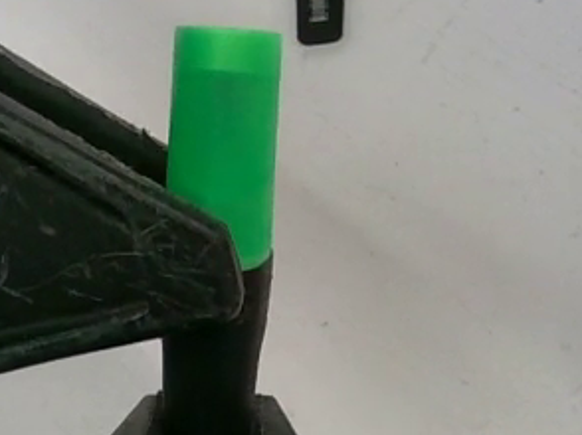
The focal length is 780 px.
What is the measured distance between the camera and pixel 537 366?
32.8 cm

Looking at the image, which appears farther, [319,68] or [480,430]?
[319,68]

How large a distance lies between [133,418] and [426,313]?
240 mm

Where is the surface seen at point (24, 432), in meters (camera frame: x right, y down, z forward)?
(-0.130, 0.105, 0.362)

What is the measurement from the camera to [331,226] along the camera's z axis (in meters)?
0.378

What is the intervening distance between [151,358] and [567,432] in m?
0.189

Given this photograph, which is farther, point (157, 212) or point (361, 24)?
point (361, 24)

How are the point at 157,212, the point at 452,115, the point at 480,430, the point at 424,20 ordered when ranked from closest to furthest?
the point at 157,212, the point at 480,430, the point at 452,115, the point at 424,20

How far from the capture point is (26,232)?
0.103 metres

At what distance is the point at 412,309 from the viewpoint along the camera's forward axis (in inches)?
13.79

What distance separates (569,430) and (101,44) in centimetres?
32.7

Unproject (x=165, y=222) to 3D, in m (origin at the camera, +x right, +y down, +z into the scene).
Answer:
(-0.017, 0.001, 0.103)

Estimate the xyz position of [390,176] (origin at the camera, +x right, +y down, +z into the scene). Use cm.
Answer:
(4.7, -1.8, 38.3)

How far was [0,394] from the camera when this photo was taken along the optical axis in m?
0.374

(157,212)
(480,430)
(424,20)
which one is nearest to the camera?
(157,212)

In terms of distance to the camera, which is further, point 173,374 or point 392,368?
point 392,368

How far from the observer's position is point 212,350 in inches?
4.53

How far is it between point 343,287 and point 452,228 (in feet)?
0.186

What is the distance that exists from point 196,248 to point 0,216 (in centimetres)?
2.7

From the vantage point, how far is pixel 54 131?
0.105 meters

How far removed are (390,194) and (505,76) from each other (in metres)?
0.082

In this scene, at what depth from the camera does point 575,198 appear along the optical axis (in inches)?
14.11

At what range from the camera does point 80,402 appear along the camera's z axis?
36.3 centimetres
